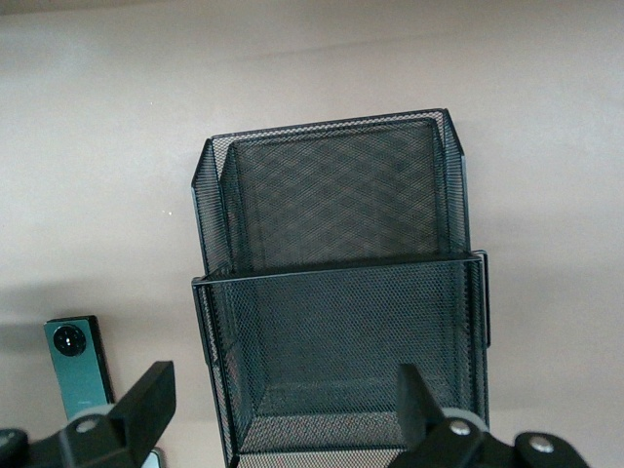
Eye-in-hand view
**Question:** Depth to pixel <379, 308>, please. [centimeters] Roughly is fine. Answer in a sentence.
**Answer:** From the viewpoint of this photo, pixel <379, 308> is 47 cm away.

**Question:** Find the depth of pixel <473, 29>. [centimeters] Roughly is fine. Answer in a sentence.
**Answer:** The camera sees pixel <473, 29> at a depth of 42 cm.

**Question:** How far back from the lens is pixel <213, 436> (centimeters)? Roughly is fine. Answer in a sentence.
**Answer:** From where the picture was taken, pixel <213, 436> is about 53 cm away.

**Question:** How far is pixel <273, 250> from where the picture was taken (centimeters)? Roughly is fine. Answer in a sentence.
**Answer:** The image puts pixel <273, 250> at a depth of 48 cm.

**Question:** Estimate the distance between the camera and pixel <267, 167>. [centimeters] Roughly is fine. Answer in a sentence.
**Answer:** The camera sees pixel <267, 167> at a depth of 46 cm.

**Question:** How far away from the viewer does pixel <512, 321> sit (centimeters)? Roughly is fine. Answer in a sentence.
**Answer:** The distance between the lens and pixel <512, 321> is 46 cm.

**Question:** Compute the norm of the vector from pixel <267, 167> to pixel <379, 308>. [centimeters] Roughly is fine. Answer in a sentence.
**Answer:** The segment joining pixel <267, 167> and pixel <379, 308> has a length of 22 cm.

**Question:** How far back from the lens is pixel <329, 380> (centimeters)? Roughly is fine. Answer in a sentence.
**Answer:** From the viewpoint of this photo, pixel <329, 380> is 49 cm away.

